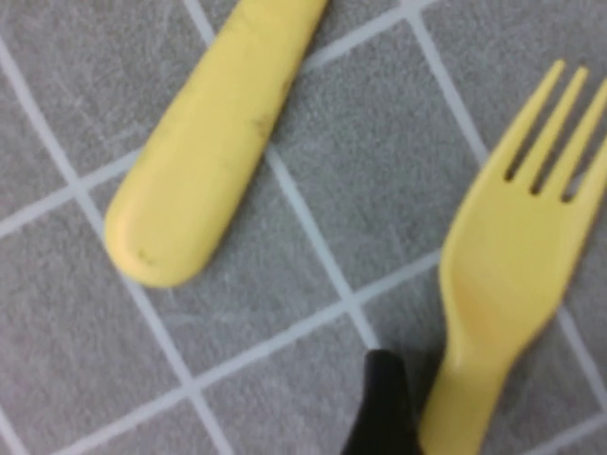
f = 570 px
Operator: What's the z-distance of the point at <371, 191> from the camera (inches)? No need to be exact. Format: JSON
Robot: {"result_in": 5}
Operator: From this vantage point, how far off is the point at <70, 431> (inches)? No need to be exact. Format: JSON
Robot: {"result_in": 5}
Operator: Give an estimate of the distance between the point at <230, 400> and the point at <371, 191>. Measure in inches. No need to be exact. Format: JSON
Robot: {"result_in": 2}
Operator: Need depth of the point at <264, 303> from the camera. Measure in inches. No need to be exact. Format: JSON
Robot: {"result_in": 5}
